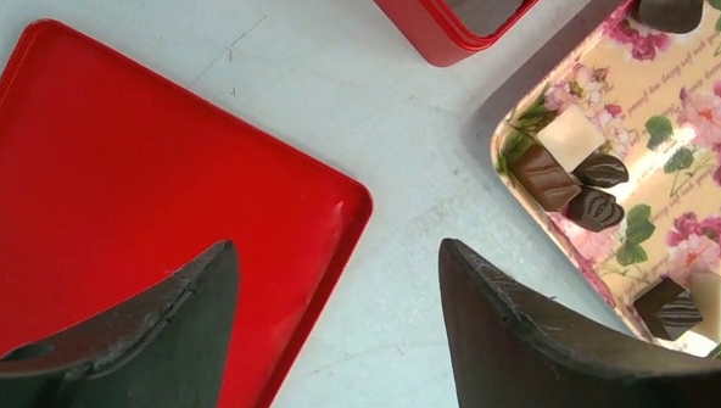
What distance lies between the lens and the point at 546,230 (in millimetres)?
289

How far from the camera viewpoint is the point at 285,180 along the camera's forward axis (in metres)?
0.29

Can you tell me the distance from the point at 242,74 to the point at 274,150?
44 millimetres

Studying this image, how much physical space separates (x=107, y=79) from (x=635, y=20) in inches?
11.44

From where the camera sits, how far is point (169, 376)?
91 millimetres

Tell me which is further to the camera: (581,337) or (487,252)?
(487,252)

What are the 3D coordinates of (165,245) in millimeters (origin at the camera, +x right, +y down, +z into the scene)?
(-107, 23, 282)

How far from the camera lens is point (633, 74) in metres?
0.30

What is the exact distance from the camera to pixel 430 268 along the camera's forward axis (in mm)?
302

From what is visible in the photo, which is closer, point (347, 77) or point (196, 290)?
point (196, 290)

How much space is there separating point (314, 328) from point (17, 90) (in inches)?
8.01

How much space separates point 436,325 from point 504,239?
0.06 meters

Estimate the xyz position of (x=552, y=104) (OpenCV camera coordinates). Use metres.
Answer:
(0.107, -0.056, 0.296)

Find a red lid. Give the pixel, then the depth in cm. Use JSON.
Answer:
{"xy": [67, 185], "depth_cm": 27.3}

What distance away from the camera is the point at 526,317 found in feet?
0.29

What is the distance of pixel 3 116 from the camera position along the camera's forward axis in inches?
10.42

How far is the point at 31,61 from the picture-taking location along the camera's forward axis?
0.864ft
